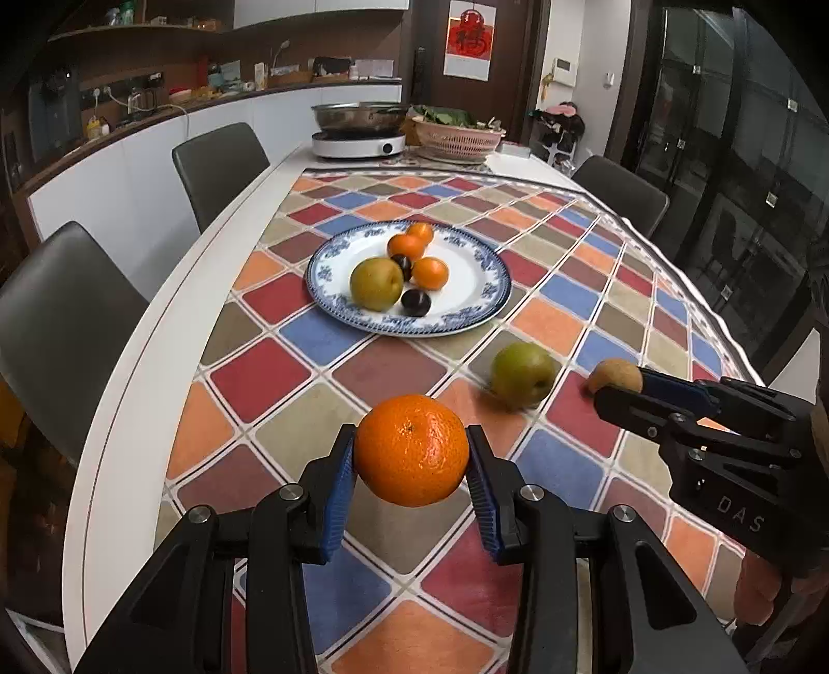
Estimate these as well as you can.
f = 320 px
> What would you say the width of the orange at (x=412, y=450) is? (in centimeters)
3.7
> What's the distance between the tablecloth at (x=565, y=462) and the orange at (x=412, y=450)? (in centimeters)
16.7
> which is deeper the tablecloth at (x=565, y=462) or the orange at (x=412, y=450)
tablecloth
